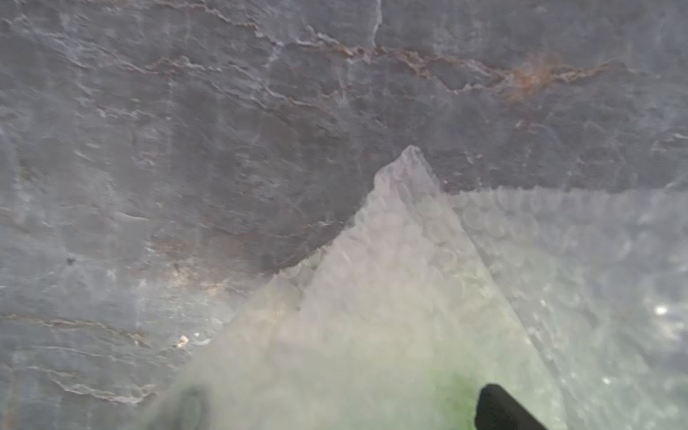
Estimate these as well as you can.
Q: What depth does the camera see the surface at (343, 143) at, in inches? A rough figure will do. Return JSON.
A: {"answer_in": 5}
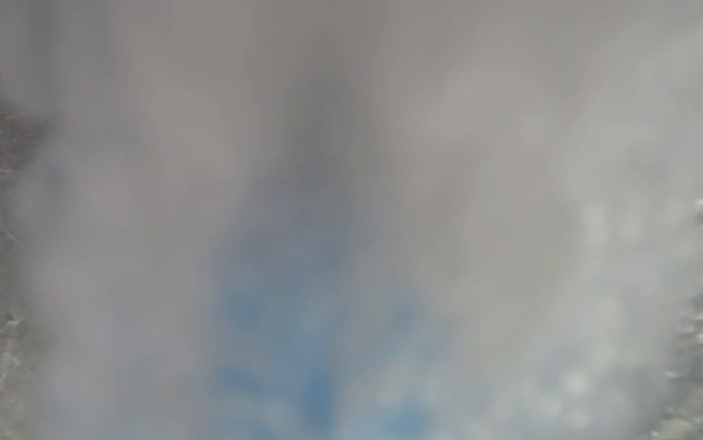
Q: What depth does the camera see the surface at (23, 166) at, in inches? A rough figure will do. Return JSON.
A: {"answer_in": 4}
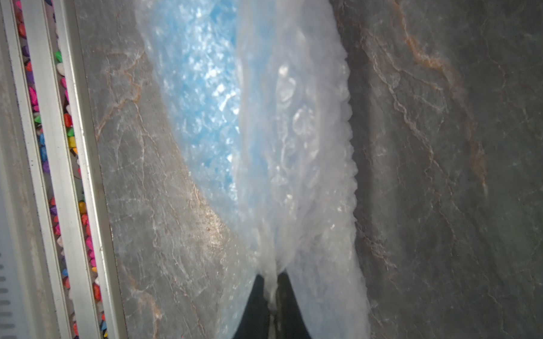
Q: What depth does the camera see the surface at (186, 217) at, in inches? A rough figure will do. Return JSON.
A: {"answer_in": 7}
